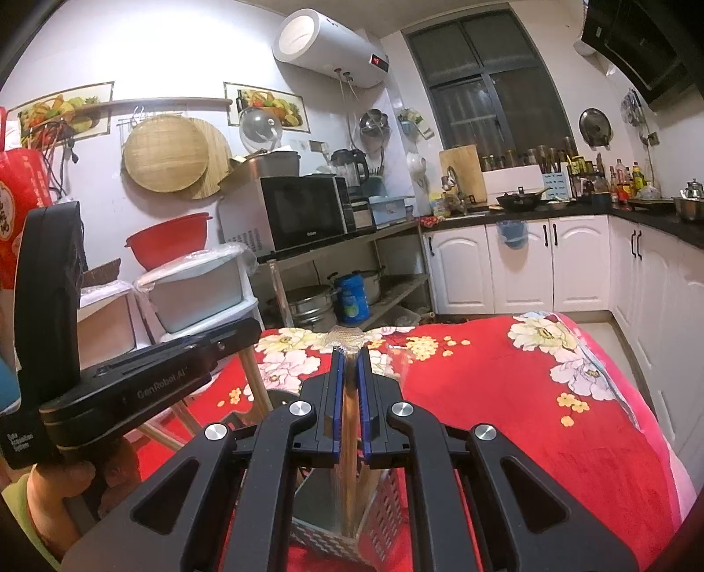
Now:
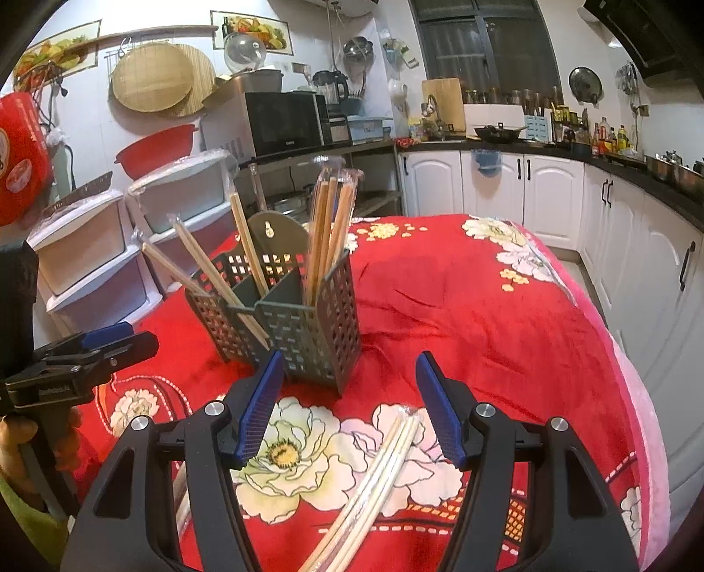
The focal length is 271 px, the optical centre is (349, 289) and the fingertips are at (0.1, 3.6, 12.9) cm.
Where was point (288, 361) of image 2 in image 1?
[319, 546]
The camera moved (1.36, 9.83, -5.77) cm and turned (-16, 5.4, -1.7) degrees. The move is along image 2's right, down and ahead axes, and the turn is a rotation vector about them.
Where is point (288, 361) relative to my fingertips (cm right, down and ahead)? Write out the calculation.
Same point in image 1: (319, 546)
Lens distortion: too large to triangulate
Depth by eye ≈ 25.9 cm
Right of the camera ≈ -6.1 cm
Down from the camera ≈ 7.3 cm
Offset = (right, down, depth) − fingertips = (-6.1, 7.3, 25.9) − (0.1, 3.6, 12.9) = (-6.2, 3.7, 13.0) cm
Between the fingers? no
